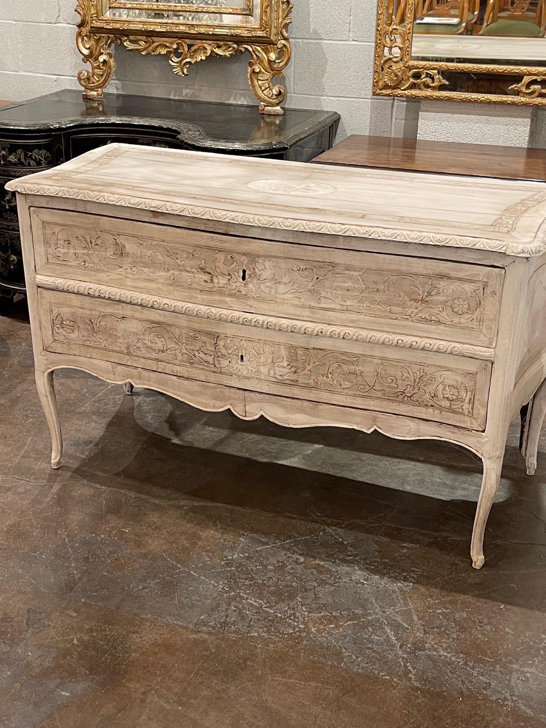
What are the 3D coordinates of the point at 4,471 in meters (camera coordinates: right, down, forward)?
(-0.88, 0.35, 2.75)

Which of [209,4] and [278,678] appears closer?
[278,678]

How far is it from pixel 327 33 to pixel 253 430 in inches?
73.5

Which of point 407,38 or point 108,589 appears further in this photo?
point 407,38

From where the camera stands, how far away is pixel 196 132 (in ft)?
10.9

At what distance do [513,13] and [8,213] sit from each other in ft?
7.40

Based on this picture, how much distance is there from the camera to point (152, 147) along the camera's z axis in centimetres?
280

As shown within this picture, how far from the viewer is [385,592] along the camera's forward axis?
223 centimetres

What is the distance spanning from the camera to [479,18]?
331cm

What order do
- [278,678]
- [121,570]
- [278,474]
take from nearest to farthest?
[278,678]
[121,570]
[278,474]

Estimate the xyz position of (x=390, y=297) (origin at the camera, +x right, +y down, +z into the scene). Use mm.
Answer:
(295, -167, 2098)

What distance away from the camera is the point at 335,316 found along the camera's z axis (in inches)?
85.3

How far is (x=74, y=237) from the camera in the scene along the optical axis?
7.81ft

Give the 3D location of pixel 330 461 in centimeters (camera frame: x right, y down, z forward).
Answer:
(20, 33, 285)

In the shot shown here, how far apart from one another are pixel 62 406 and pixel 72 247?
952 millimetres

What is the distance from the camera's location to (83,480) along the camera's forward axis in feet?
8.90

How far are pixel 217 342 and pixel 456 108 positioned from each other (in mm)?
1802

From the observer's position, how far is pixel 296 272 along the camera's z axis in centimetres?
216

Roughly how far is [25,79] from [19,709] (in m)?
3.38

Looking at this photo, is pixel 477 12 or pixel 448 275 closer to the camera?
pixel 448 275

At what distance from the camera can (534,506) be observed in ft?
8.55

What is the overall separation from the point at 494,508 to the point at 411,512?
262mm

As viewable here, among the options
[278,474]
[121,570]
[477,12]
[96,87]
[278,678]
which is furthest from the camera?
[96,87]
